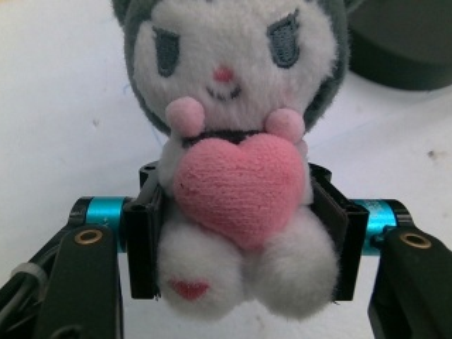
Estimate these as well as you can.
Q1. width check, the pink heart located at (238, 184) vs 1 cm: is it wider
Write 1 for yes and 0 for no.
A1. 1

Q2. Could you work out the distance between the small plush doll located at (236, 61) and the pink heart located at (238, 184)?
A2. 2.4 cm

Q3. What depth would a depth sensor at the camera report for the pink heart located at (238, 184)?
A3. 5.8 cm

